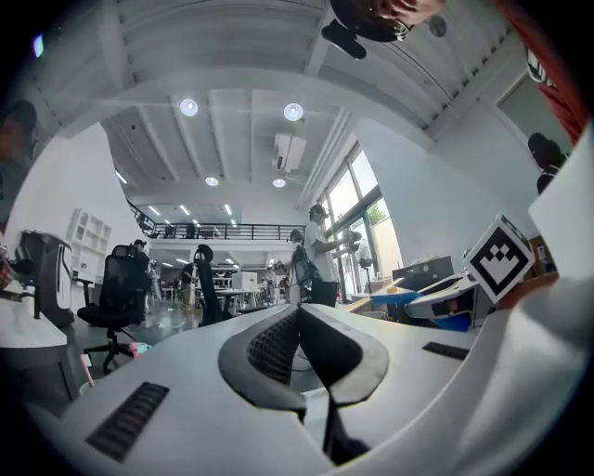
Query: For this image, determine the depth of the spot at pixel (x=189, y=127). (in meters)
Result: 4.014 meters
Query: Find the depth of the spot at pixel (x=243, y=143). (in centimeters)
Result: 529.0 centimeters
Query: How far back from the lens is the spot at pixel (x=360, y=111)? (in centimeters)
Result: 119.5 centimeters
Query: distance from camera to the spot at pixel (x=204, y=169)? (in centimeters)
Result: 611.9 centimeters
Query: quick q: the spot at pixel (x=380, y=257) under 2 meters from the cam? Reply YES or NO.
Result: NO
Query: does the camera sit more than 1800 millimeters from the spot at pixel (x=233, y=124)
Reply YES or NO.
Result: YES
